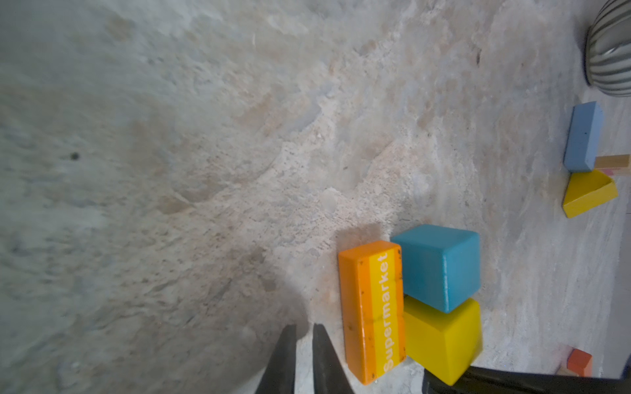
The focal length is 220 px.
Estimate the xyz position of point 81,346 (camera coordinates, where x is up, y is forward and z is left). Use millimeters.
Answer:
(-38, 66, 67)

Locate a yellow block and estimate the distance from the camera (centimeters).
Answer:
[444,337], 10.3 centimeters

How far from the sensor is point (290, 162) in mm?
92

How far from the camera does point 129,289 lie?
0.07 metres

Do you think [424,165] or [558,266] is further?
[558,266]

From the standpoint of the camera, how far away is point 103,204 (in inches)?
2.60

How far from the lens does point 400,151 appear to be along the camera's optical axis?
0.12m

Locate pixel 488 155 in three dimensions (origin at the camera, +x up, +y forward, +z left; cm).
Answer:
(3.8, 16.5, -13.8)

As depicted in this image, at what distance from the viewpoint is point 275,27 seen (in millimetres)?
85

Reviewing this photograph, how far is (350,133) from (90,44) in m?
0.09

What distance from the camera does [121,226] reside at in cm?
6.8

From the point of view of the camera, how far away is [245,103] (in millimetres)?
82

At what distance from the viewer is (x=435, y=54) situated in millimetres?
129

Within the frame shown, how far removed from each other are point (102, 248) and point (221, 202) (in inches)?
1.42

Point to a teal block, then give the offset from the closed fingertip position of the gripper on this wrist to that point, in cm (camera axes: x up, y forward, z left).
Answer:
(439, 266), offset (2.7, 0.7, -6.2)

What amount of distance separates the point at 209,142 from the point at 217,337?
6.8 cm

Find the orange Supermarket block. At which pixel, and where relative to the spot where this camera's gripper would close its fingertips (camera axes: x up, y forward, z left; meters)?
[372,310], offset (0.008, 0.007, -0.032)

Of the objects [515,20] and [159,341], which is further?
[515,20]

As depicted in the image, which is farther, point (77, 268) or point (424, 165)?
point (424, 165)

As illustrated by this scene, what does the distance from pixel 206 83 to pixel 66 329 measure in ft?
0.27
